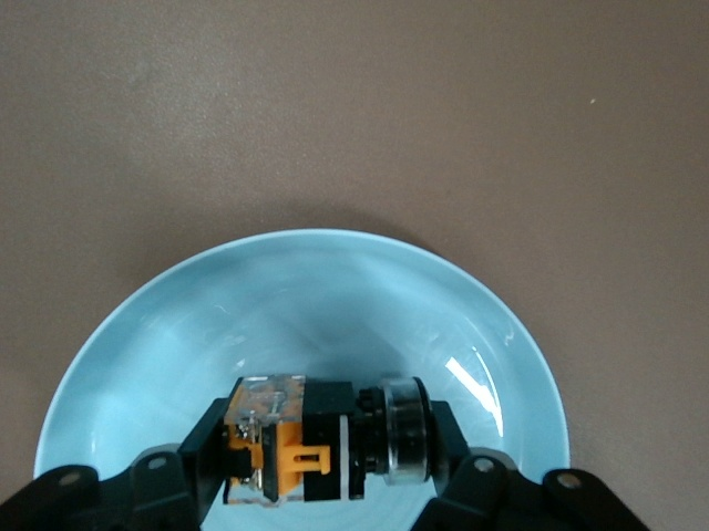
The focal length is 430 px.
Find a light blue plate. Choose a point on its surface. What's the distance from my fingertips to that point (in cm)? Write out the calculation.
Where the fingertips would meet: pixel (331, 432), depth ≈ 16.4 cm
Light blue plate: pixel (343, 304), depth ≈ 16.0 cm
Forward = object depth - fingertip depth = 16.0 - 16.4 = -0.4 cm
Right of the fingertips ≈ 0.5 cm
Down from the fingertips ≈ -4.9 cm
Distance = sqrt(forward^2 + right^2 + down^2) = sqrt((-0.4)^2 + 0.5^2 + (-4.9)^2) = 4.9 cm
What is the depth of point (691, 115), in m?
0.17
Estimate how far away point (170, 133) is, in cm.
15.0
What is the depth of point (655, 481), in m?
0.19
